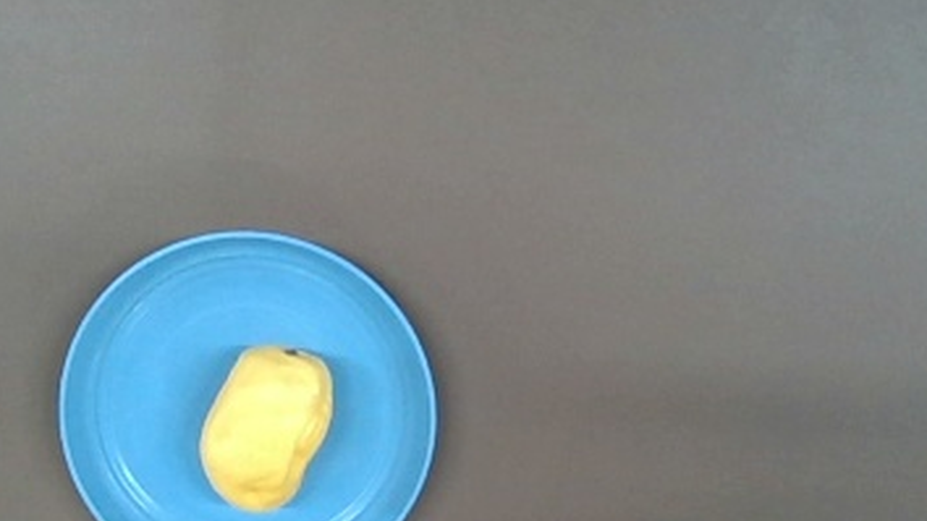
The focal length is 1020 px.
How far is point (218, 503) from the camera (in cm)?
56.3
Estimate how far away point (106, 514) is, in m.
0.554
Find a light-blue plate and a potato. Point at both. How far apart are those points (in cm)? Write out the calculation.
Light-blue plate: at (116, 409), depth: about 54.8 cm
Potato: at (265, 430), depth: about 50.9 cm
Offset in the image plane: about 8.5 cm
Depth offset = 54.8 - 50.9 = 3.9 cm
Distance = sqrt(offset in the image plane^2 + depth offset^2) = sqrt(8.5^2 + 3.9^2) = 9.4 cm
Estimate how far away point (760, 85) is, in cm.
51.7
